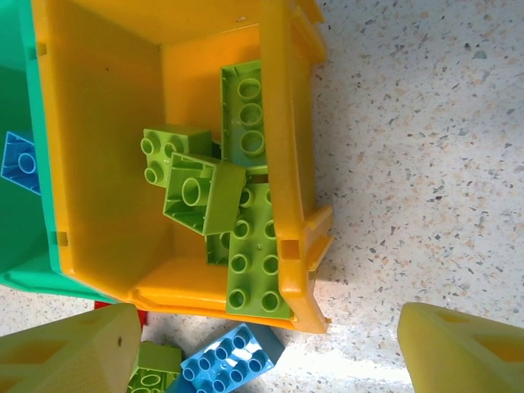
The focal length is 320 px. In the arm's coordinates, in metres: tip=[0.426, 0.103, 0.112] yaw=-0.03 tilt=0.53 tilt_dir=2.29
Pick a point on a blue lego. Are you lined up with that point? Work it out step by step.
Blue lego: at (19, 161)
Spot straight below the gripper: (294, 289)
Offset right in the picture ≈ -0.191 m
Offset up in the picture ≈ 0.053 m
Picture right, in the arm's axes = (cos(yaw), sin(yaw)) = (cos(-0.03), sin(-0.03)) = (1.000, -0.030)
Picture up, in the arm's axes = (-sin(yaw), cos(yaw)) = (0.030, 1.000)
Move = offset right × picture right + offset up × picture up = -0.191 × (1.000, -0.030) + 0.053 × (0.030, 1.000) = (-0.189, 0.059) m
New position = tip + move = (0.426, 0.103) + (-0.189, 0.059) = (0.237, 0.162) m
Distance to move = √((-0.189)² + 0.059²) = 0.198 m
Lined up (within 0.02 m)? 0.198 ≥ 0.02, so no
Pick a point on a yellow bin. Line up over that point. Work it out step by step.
Yellow bin: at (128, 65)
Spot straight below the gripper: (294, 289)
Offset right in the picture ≈ -0.108 m
Offset up in the picture ≈ 0.106 m
Picture right, in the arm's axes = (cos(yaw), sin(yaw)) = (cos(-0.03), sin(-0.03)) = (1.000, -0.030)
Picture up, in the arm's axes = (-sin(yaw), cos(yaw)) = (0.030, 1.000)
Move = offset right × picture right + offset up × picture up = -0.108 × (1.000, -0.030) + 0.106 × (0.030, 1.000) = (-0.105, 0.109) m
New position = tip + move = (0.426, 0.103) + (-0.105, 0.109) = (0.321, 0.212) m
Distance to move = √((-0.105)² + 0.109²) = 0.151 m
Lined up to begin with (within 0.02 m)? 0.151 ≥ 0.02, so no
